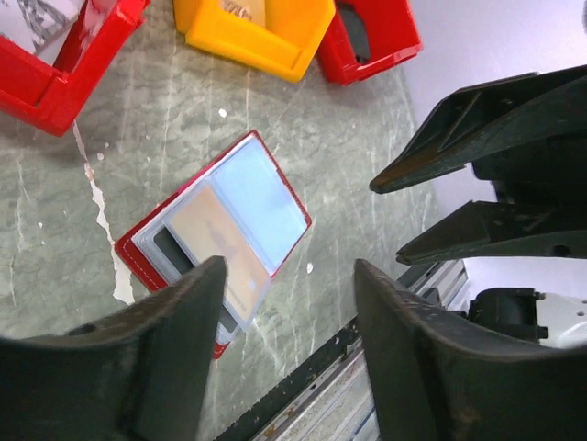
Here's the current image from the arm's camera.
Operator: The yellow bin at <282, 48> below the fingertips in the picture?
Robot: No.
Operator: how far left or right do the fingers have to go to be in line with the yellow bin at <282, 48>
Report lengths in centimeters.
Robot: Left 1.3 cm.
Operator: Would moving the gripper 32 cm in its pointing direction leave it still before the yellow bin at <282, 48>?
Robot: No.
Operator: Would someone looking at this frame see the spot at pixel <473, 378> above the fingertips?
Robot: No.
